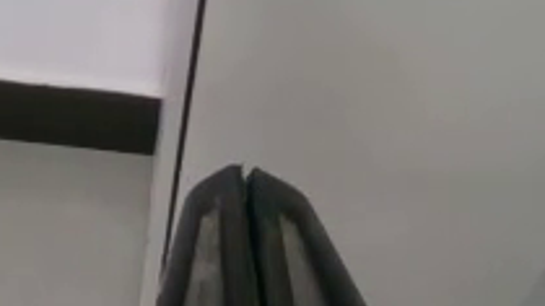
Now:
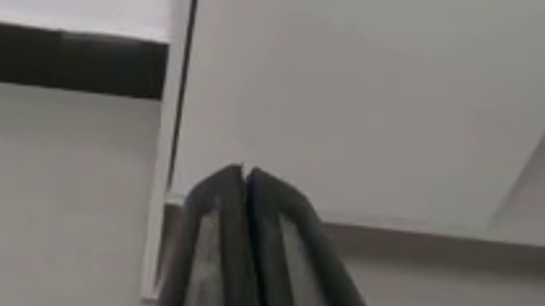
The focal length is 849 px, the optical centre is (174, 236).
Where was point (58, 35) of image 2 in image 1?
[43, 90]
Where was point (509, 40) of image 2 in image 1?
[541, 135]
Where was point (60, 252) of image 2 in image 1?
out of view
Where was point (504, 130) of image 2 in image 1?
[532, 224]
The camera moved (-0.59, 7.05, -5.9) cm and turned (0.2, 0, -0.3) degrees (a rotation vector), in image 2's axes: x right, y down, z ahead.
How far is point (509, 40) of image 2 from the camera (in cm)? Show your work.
Match in image 1: (541, 135)
Lens distortion: small
Without the rotation = (541, 135) rotated by (-0.2, 0, 0.3) degrees = (541, 140)
Parallax in y = 140 - 40 = 100 px
Pixels from centre = 140 - 236 = -96 px
Depth = (focal length * move down - pixels from centre * move ahead) / parallax = (849 * 7.05 - (-96) * (-5.9)) / 100 = (5985.45 - 566.4) / 100 = 5419.05 / 100 = 54.2 cm
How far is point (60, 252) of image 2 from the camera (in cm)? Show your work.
Match in image 1: out of view, so can't triangulate
Estimated depth ≈ 80.0 cm
